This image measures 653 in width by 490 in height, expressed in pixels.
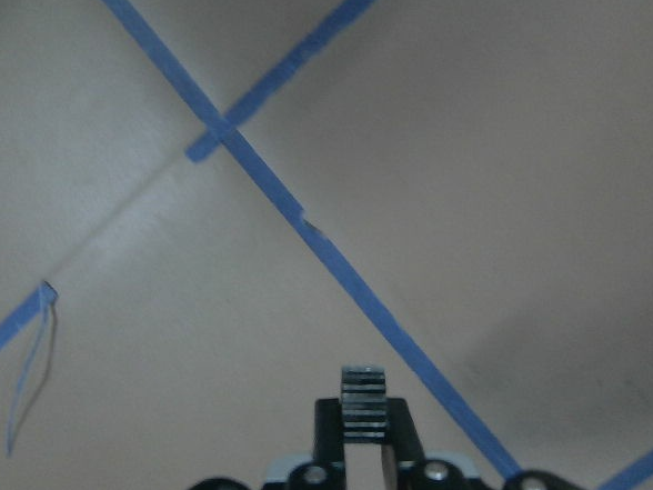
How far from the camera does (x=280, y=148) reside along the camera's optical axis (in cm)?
24.6

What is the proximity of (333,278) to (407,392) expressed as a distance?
6.6 centimetres

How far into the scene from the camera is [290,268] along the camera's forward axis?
0.825 feet

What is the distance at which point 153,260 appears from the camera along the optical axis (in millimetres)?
261

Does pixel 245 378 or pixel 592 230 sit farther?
pixel 245 378

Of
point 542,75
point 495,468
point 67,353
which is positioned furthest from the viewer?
point 67,353

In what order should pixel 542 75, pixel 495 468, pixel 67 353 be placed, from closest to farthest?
pixel 542 75 → pixel 495 468 → pixel 67 353

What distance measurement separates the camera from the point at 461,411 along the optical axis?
0.248 meters

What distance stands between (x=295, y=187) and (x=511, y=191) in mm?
99

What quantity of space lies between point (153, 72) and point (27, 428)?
204mm

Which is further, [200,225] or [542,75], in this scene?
[200,225]

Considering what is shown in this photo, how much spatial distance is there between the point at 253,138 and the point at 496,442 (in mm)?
186

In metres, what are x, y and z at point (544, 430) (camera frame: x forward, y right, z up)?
(0.243, 0.103, -0.087)

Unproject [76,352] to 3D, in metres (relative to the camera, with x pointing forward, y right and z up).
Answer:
(0.272, -0.133, -0.057)

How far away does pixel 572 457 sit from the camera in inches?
9.57

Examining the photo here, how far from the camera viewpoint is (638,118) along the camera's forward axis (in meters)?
0.223

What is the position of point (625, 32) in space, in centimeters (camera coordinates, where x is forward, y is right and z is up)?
(22.0, 12.8, 9.1)

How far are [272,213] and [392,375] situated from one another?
97 millimetres

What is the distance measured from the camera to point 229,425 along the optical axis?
265mm

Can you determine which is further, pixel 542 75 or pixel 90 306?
pixel 90 306

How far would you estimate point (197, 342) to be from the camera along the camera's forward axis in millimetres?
262

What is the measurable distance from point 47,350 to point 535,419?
9.88 inches

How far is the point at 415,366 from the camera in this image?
0.248 meters
